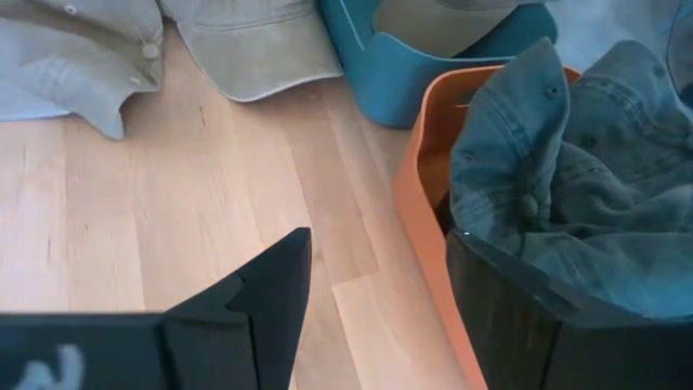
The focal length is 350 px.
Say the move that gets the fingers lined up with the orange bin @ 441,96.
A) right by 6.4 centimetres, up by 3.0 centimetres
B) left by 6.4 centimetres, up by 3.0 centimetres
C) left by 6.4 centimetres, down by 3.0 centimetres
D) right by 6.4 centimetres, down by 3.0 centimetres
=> A
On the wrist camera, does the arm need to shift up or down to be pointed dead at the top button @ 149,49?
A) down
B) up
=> B
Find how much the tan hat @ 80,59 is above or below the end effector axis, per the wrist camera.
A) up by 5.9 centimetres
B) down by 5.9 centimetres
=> A
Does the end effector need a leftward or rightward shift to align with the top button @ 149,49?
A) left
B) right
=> A
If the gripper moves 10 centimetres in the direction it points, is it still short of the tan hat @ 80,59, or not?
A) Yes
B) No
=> A
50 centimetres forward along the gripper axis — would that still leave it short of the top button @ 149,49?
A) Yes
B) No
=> B
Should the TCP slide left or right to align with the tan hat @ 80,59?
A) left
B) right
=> A
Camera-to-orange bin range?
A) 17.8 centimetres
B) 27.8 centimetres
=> B
